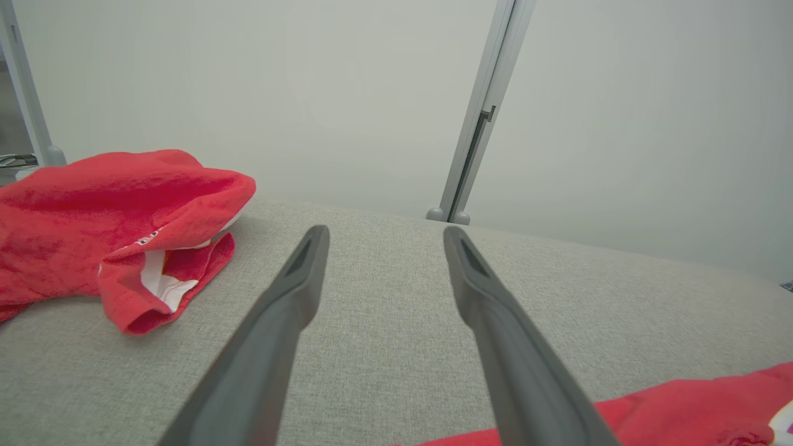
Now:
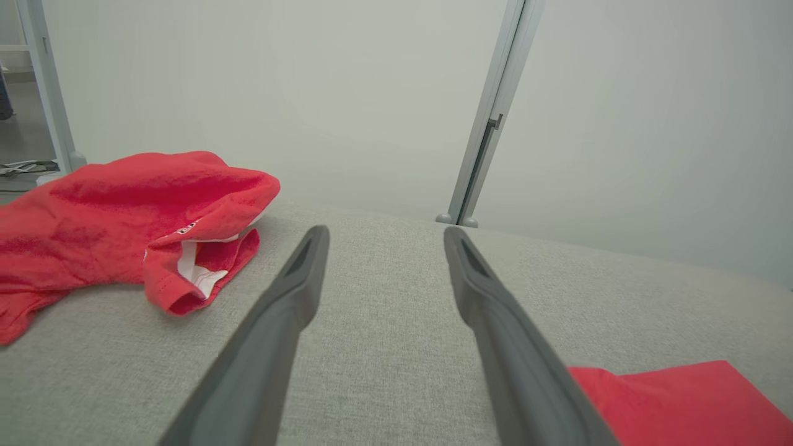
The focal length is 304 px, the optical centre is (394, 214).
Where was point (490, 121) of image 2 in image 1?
[483, 113]
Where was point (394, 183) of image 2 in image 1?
[384, 177]
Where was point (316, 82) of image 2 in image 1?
[301, 71]
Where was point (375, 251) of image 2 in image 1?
[359, 254]
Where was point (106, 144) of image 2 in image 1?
[83, 138]
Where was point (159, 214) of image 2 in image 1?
[123, 220]
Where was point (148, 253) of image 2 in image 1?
[103, 267]
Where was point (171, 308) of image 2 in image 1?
[129, 328]
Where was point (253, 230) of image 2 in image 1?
[227, 235]
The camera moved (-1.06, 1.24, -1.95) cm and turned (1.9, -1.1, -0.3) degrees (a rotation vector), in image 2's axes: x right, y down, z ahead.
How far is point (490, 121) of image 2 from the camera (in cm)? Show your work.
Same point in image 1: (483, 113)
Lens distortion: small
Without the rotation = (483, 113) rotated by (-1.9, 1.1, 0.3) degrees = (489, 124)
Shift in y = 124 - 121 = 3 px, too small to triangulate
Depth: about 69.8 cm
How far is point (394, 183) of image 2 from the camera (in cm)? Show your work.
Same point in image 1: (384, 177)
Lens distortion: small
Without the rotation = (384, 177) rotated by (-1.9, 1.1, 0.3) degrees = (390, 187)
Shift in x = 390 - 394 = -4 px, too small to triangulate
Depth: about 76.2 cm
